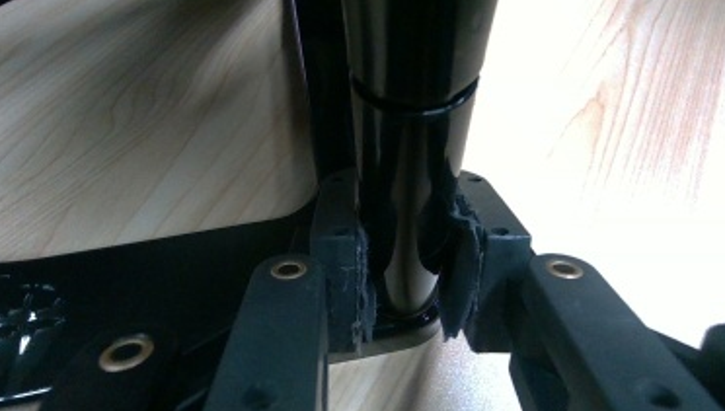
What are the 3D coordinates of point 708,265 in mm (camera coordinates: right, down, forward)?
(100, 17, 118)

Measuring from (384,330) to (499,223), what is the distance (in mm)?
37

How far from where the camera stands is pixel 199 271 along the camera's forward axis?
11.1 centimetres

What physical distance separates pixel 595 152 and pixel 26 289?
17.4 centimetres

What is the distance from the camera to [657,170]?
13.8 centimetres

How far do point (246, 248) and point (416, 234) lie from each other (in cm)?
5.6

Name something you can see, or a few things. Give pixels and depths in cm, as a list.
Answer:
- shiny black post (404, 178): 7.0 cm

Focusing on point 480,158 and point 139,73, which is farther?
point 139,73

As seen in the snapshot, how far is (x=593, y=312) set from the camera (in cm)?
6.3

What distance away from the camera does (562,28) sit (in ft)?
0.592

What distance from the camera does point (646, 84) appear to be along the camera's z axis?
0.160 meters

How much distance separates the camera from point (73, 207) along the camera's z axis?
0.140 metres

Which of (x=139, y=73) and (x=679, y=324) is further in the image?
(x=139, y=73)

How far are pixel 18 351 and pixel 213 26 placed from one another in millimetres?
148

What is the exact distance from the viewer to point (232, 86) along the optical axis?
0.169m

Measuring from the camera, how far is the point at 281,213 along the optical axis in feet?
0.430

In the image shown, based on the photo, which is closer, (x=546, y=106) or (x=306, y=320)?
(x=306, y=320)

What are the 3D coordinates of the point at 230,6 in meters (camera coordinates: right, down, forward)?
(-0.061, -0.092, 0.200)
